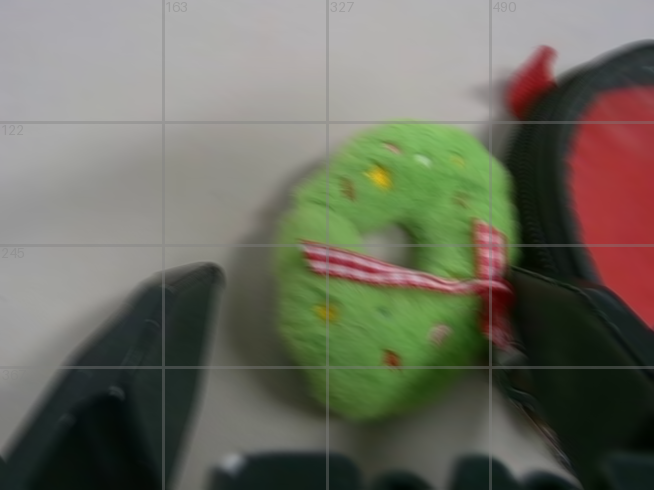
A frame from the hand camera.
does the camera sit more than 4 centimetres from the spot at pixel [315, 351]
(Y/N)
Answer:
Y
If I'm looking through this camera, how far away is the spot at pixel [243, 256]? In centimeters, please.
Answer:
approx. 11.3 centimetres
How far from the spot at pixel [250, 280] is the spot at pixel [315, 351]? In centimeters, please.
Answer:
approx. 3.1 centimetres
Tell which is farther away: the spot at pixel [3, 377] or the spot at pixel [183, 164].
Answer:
the spot at pixel [183, 164]
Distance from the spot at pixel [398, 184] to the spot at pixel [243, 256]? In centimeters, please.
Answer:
approx. 4.3 centimetres
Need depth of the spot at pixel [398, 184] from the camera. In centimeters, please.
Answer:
approx. 10.5 centimetres
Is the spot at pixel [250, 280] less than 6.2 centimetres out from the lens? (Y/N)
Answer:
N
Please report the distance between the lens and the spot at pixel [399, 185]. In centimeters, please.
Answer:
approx. 10.5 centimetres
